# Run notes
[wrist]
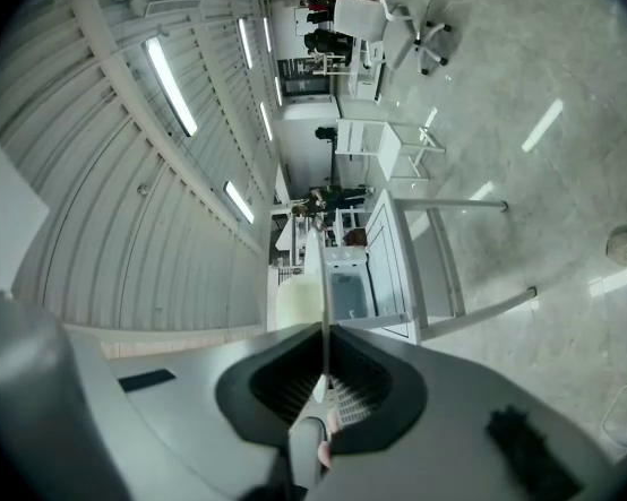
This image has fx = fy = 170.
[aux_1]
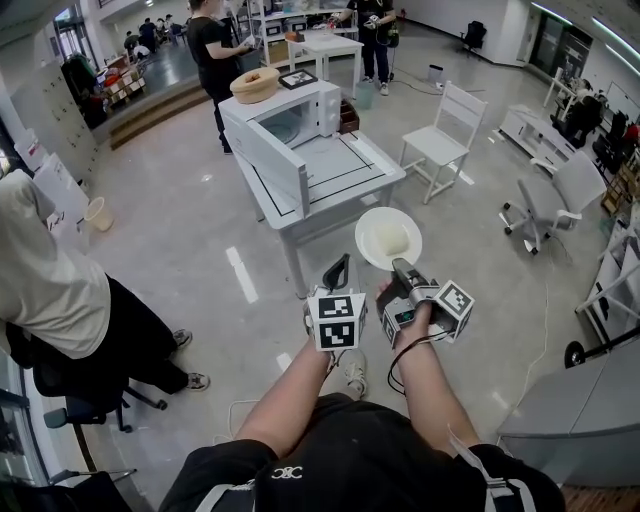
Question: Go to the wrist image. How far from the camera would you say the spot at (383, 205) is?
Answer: 0.64 metres

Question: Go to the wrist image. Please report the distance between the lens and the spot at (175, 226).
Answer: 1.84 metres

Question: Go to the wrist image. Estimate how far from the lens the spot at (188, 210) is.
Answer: 2.07 metres

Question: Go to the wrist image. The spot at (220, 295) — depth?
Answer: 2.75 metres

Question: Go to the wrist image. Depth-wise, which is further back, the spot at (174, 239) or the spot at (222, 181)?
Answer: The spot at (222, 181)

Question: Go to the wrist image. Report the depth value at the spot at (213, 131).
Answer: 2.41 metres

